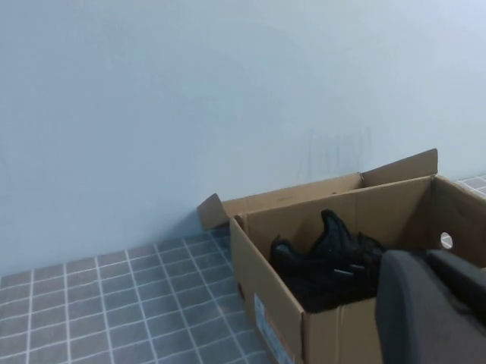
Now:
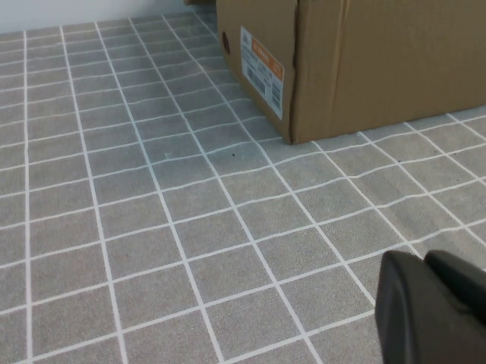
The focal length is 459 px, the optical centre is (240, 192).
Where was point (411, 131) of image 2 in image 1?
out of view
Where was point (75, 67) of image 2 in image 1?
[110, 311]
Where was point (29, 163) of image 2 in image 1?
out of view
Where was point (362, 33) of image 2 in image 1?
[357, 332]
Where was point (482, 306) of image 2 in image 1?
on the gripper
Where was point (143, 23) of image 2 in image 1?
[167, 250]
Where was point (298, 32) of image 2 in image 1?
[304, 337]
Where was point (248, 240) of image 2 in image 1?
out of view
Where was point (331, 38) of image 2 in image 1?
[332, 339]
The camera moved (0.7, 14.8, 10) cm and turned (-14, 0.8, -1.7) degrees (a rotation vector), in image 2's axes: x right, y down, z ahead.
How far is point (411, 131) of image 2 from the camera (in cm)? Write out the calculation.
Match in image 1: out of view, so can't triangulate
Depth ≈ 42.3 cm
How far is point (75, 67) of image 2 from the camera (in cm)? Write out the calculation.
Match in image 1: (110, 311)
Lens distortion: small
With the camera's turn undone = (110, 311) rotated by (14, -0.8, 1.7) degrees = (105, 193)
Disparity in y = 193 - 67 = 126 px
Pixels from centre = 193 - 192 = 1 px
Depth = (focal length × move down - pixels from centre × move ahead) / disparity = (459 × 14.8 - 1 × 10) / 126 = (6793.2 - 10) / 126 = 6783.2 / 126 = 53.8 cm
